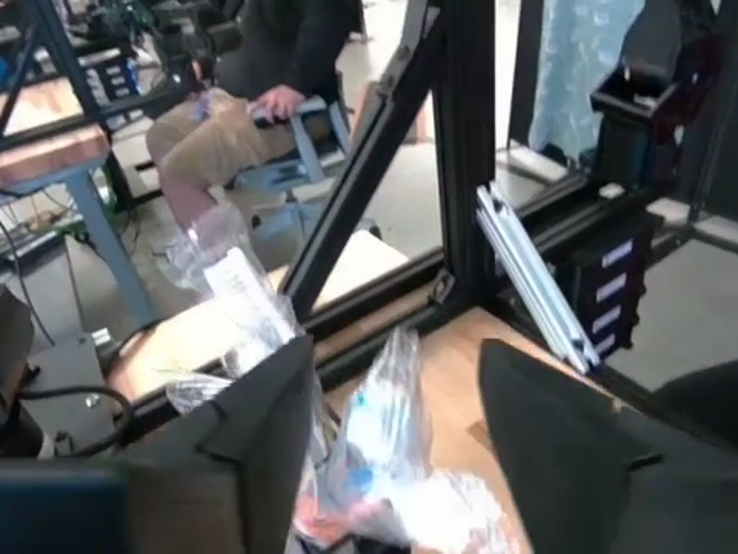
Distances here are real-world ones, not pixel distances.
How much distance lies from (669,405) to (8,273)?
6.679 feet

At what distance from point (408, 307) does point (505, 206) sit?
0.369ft

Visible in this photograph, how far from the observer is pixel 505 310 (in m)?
0.413

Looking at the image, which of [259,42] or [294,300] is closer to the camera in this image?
[294,300]

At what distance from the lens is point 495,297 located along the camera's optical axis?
421mm

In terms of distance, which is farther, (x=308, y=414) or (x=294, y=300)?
(x=294, y=300)

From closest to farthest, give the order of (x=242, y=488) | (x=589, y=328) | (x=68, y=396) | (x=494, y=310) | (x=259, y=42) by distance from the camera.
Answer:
(x=242, y=488) → (x=68, y=396) → (x=494, y=310) → (x=589, y=328) → (x=259, y=42)

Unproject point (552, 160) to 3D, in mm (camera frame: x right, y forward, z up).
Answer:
(922, 2537, 584)

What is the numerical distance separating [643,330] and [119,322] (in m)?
1.632

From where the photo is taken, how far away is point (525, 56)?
2418mm

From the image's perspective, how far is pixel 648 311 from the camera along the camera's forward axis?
1.634 metres

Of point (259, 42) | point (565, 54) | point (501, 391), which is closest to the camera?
point (501, 391)

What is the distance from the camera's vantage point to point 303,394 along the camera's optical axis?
0.096m

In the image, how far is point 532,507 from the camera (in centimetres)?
8.2

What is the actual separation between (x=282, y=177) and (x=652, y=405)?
1.214m

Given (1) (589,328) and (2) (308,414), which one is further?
(1) (589,328)

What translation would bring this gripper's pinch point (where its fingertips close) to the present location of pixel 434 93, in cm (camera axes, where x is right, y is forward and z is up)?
(3.5, 21.3, 13.8)

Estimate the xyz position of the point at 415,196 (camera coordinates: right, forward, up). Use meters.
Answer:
(0.229, 2.481, 0.398)

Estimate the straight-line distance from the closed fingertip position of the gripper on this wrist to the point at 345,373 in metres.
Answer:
0.267

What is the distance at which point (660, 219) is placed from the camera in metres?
0.513

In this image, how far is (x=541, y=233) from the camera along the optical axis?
48.4 cm

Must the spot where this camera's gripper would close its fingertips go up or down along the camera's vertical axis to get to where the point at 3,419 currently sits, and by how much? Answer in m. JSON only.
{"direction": "down", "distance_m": 0.055}

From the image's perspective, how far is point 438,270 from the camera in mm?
440

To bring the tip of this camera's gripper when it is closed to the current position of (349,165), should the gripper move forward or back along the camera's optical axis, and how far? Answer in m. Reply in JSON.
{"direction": "forward", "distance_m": 0.197}

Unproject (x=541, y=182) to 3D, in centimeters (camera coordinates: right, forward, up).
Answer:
(88.7, 259.3, 48.6)

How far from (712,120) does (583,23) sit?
64.3 cm

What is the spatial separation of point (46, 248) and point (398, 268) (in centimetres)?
199.6
